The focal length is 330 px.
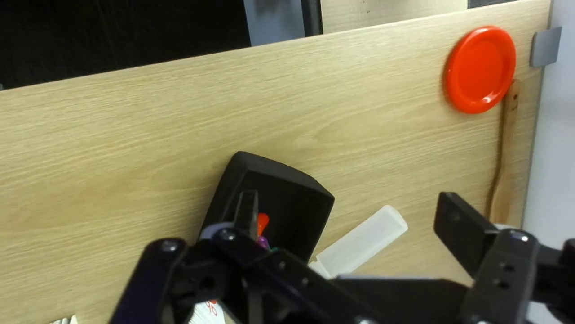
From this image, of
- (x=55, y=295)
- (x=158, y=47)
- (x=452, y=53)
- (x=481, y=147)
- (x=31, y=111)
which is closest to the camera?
(x=31, y=111)

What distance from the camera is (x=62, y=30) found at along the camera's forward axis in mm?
933

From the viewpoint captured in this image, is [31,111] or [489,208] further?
[489,208]

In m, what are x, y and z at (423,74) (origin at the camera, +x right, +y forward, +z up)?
(0.207, 0.501, 0.135)

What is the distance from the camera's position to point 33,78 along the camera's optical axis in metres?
0.945

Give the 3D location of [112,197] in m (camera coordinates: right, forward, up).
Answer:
(-0.215, 0.407, -0.042)

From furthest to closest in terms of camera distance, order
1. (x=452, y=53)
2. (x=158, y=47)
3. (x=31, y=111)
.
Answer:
1. (x=158, y=47)
2. (x=452, y=53)
3. (x=31, y=111)

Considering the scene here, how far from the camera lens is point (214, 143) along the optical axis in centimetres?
42.7

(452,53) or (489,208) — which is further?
(489,208)

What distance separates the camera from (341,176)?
0.509 m

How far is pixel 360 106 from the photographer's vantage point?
0.483 meters

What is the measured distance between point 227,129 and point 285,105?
0.275ft

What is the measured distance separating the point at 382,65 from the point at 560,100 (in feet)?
1.218

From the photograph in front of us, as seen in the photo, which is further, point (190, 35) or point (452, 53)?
point (190, 35)

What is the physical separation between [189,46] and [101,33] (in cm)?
24.8

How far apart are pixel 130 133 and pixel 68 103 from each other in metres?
0.068

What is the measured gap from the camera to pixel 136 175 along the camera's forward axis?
40.7 cm

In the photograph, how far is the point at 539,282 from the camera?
11.4 cm

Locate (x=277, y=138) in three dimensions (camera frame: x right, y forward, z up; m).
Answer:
(-0.013, 0.454, 0.035)

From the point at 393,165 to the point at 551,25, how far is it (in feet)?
1.190

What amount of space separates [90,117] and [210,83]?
0.139m

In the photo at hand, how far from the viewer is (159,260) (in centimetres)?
9.9

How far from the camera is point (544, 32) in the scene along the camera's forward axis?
21.68 inches
